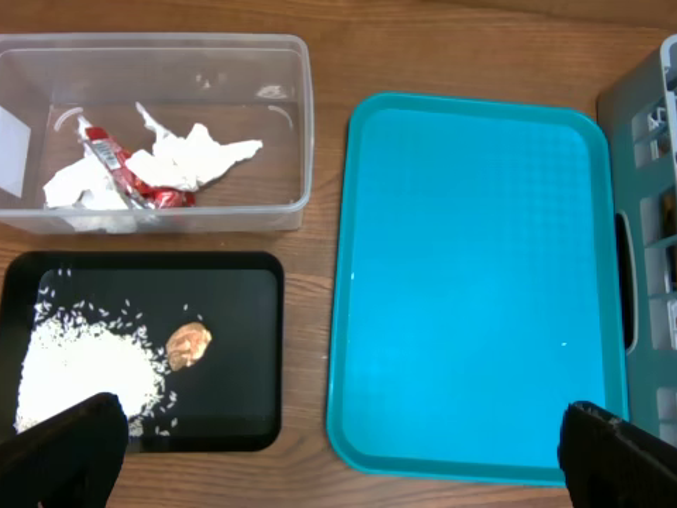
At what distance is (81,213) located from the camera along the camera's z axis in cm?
41.1

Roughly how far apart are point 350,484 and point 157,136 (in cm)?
39.9

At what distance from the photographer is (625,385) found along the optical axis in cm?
46.1

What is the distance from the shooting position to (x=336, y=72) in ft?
1.834

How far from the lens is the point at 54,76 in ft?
1.608

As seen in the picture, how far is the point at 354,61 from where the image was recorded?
56.4 centimetres

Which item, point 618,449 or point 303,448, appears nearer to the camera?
point 618,449

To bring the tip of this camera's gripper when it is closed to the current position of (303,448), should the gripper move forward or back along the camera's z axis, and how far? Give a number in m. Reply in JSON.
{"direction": "forward", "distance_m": 0.355}

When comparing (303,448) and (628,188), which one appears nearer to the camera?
(303,448)

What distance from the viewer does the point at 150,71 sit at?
19.19 inches

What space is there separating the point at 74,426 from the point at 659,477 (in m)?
0.093

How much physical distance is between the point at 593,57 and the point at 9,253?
727mm

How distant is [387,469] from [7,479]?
16.62 inches

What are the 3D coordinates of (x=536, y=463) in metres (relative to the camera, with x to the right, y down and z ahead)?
(0.198, 0.209, 0.451)

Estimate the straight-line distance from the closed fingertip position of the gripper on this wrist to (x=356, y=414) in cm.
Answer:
38.4

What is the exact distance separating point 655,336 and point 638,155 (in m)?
0.190

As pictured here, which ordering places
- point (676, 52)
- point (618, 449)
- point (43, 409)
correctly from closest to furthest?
point (618, 449)
point (43, 409)
point (676, 52)

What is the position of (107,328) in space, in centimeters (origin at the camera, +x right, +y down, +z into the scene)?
(-23.6, 7.6, 47.0)

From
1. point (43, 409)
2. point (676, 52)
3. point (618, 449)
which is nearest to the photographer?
point (618, 449)

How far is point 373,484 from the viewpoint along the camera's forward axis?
17.48 inches

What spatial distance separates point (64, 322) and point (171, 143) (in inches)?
8.42

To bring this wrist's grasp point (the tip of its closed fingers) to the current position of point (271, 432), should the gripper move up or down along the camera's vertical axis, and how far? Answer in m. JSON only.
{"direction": "down", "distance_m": 0.142}

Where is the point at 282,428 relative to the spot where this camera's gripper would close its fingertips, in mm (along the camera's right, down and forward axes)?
(-55, 139, 359)

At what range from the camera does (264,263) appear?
1.591ft

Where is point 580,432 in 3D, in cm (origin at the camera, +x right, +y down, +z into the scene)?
(4.7, 3.5, 8.8)

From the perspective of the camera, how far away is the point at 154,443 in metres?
0.444

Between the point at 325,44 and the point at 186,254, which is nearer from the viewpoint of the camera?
the point at 186,254
